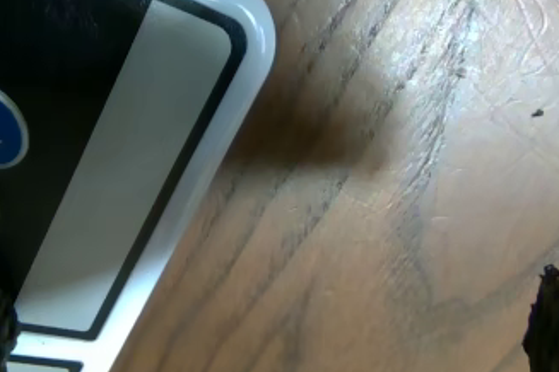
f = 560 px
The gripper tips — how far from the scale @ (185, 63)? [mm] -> 45 mm
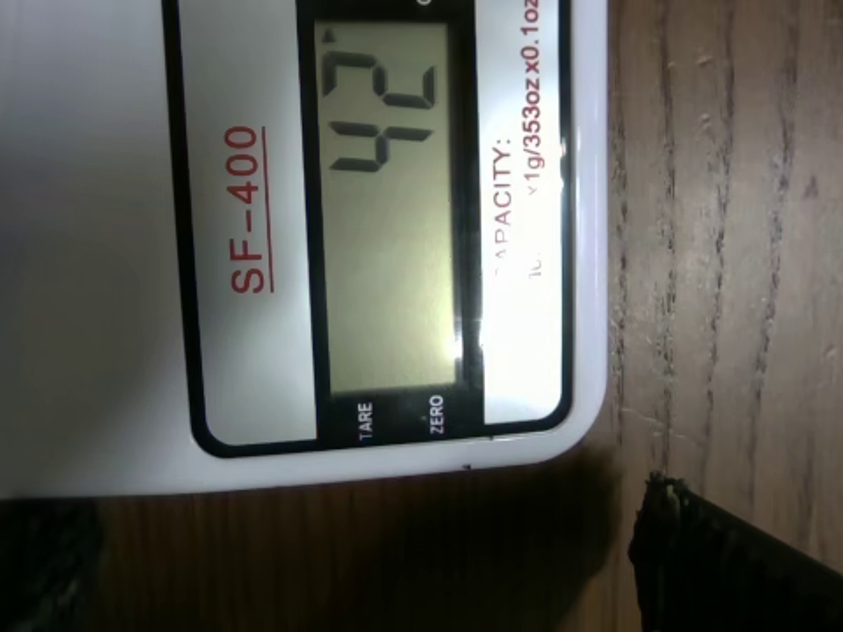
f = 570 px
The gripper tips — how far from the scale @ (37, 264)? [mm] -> 64 mm
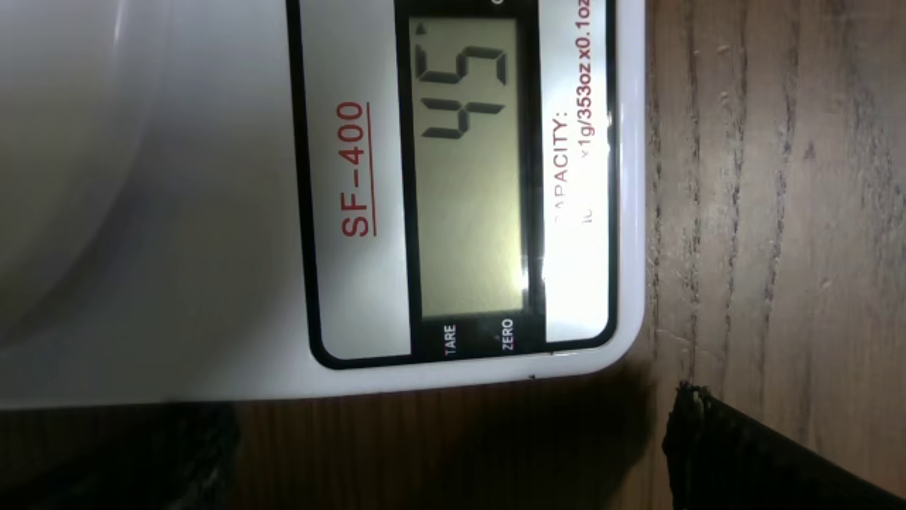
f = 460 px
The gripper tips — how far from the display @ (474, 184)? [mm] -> 48 mm
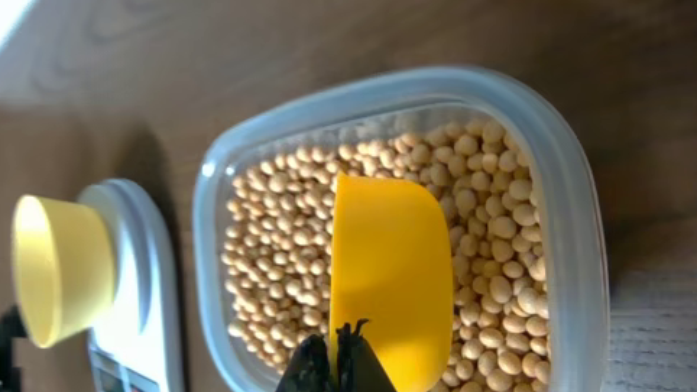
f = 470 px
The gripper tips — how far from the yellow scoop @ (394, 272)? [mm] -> 32 mm
